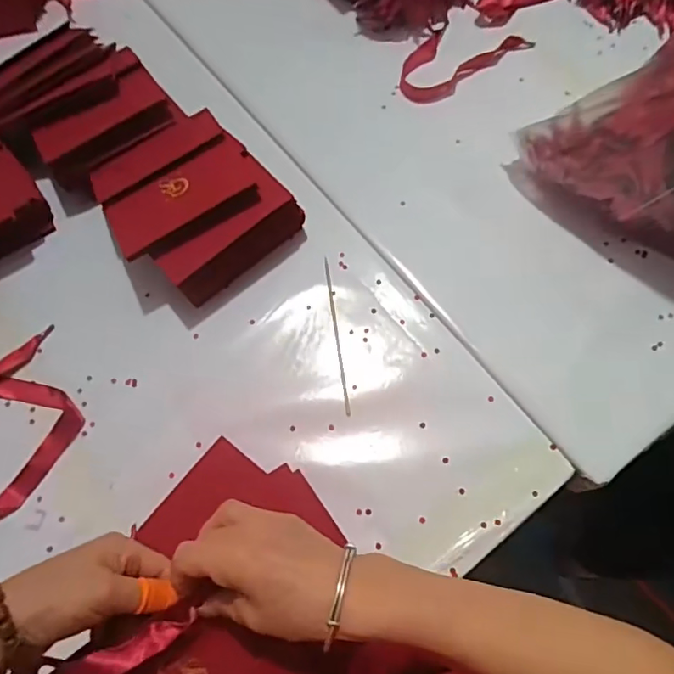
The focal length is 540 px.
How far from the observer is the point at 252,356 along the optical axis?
0.52 meters

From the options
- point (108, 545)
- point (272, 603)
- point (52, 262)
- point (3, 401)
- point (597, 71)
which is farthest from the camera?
point (597, 71)

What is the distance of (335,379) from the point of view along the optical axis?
0.51 m

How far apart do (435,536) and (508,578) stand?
90.4cm

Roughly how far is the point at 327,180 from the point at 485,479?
1.144 feet

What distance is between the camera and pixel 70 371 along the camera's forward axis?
52.6 centimetres

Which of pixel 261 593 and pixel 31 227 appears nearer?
pixel 261 593

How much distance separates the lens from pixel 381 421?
49.8cm

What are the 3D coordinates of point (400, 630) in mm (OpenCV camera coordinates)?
(35, 163, 300)

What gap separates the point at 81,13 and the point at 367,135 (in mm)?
428

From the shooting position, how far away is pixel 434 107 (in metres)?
0.62

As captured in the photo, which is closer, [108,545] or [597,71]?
[108,545]

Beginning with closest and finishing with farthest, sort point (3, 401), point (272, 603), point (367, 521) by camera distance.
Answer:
point (272, 603) < point (367, 521) < point (3, 401)

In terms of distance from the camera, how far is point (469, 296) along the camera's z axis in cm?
53.7

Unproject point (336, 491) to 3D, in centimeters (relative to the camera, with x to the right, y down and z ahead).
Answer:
(0.0, 13.3, 46.7)

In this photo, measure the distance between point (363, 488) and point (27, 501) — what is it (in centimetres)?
30.0

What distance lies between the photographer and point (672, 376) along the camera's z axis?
1.629 feet

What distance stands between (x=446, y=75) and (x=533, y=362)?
1.169 ft

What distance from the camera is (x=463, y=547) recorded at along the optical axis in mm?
458

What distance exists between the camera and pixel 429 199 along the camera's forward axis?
57.9 centimetres

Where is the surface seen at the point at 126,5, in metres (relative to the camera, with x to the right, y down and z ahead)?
(-0.280, -0.440, 0.717)

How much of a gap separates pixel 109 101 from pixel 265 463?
41.6cm

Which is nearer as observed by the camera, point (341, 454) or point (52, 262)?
point (341, 454)
